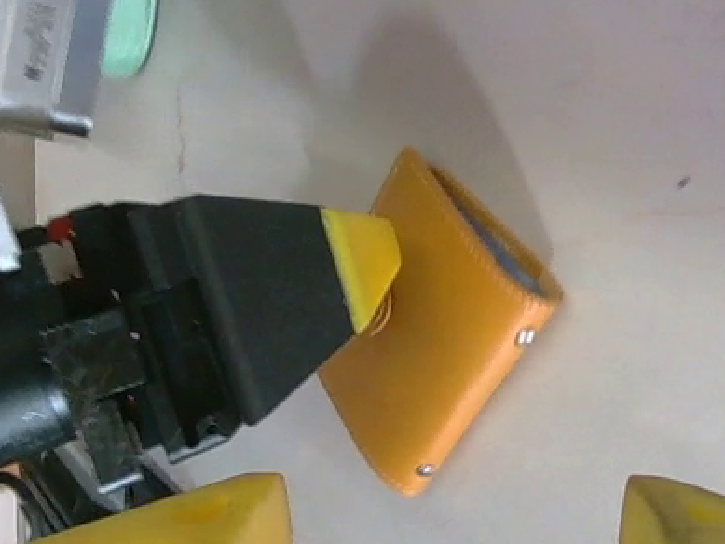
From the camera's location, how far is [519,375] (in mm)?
246

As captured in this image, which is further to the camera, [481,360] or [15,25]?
[481,360]

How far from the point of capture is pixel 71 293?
18.7 centimetres

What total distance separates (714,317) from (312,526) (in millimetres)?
230

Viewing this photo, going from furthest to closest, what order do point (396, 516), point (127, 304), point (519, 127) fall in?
point (396, 516)
point (519, 127)
point (127, 304)

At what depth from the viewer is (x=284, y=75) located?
31.6 cm

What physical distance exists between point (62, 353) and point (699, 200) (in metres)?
0.163

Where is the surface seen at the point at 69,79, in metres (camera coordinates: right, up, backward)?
(-0.074, 0.050, -0.195)

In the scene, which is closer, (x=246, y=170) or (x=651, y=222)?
(x=651, y=222)

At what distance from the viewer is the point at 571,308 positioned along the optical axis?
22.5cm

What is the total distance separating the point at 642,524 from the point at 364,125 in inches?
8.72

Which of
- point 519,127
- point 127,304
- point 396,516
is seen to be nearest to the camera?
point 127,304

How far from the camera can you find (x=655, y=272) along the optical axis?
0.663 ft

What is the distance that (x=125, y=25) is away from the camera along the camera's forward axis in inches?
14.88

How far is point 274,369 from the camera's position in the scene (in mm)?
189

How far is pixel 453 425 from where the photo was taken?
0.254 metres

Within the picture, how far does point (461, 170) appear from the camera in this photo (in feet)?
0.821

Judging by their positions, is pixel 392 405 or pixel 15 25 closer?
pixel 15 25

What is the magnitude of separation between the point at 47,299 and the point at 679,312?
0.536ft

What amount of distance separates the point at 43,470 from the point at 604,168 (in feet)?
1.708

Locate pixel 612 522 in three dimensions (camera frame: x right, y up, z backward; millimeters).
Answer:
(79, -80, -227)

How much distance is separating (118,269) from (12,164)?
429mm

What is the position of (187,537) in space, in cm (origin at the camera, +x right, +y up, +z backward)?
(-1.7, -2.7, -7.6)
